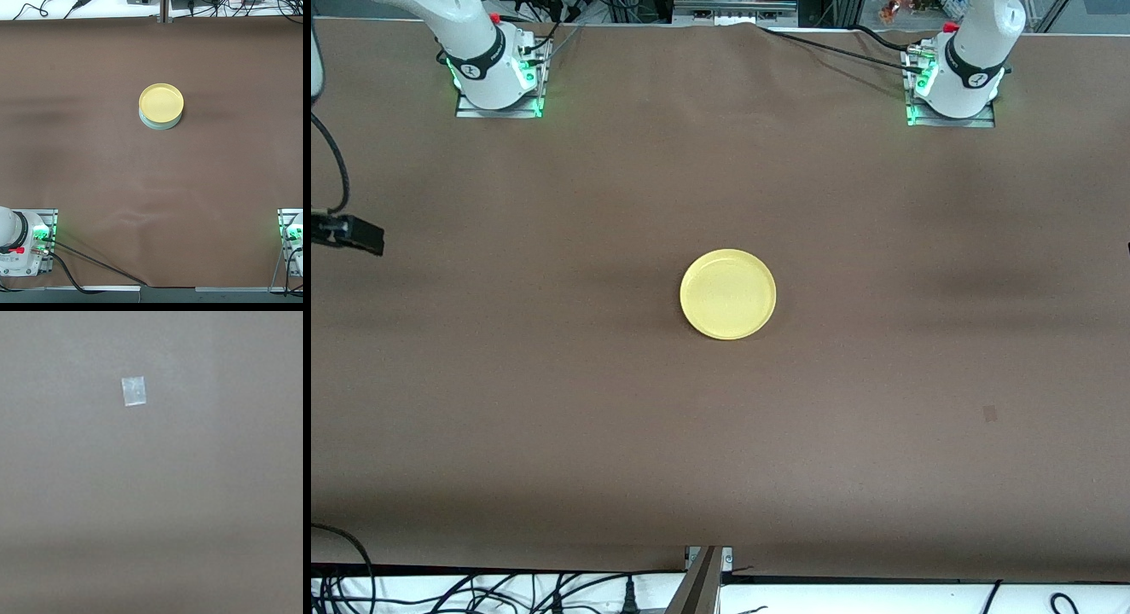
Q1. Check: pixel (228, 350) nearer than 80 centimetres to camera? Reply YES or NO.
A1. YES

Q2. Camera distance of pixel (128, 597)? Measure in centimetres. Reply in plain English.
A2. Depth: 58.9 centimetres.

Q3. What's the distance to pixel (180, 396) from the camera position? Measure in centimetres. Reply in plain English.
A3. It's 58.3 centimetres away.

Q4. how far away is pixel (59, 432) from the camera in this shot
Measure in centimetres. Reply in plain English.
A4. 57.4 centimetres from the camera.

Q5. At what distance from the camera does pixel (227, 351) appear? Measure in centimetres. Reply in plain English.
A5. Roughly 58.5 centimetres.

